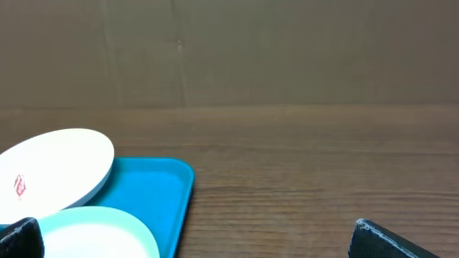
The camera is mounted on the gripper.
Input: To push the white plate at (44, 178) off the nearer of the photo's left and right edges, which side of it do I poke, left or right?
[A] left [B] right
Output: B
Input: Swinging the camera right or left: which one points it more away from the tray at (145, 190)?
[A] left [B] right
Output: B
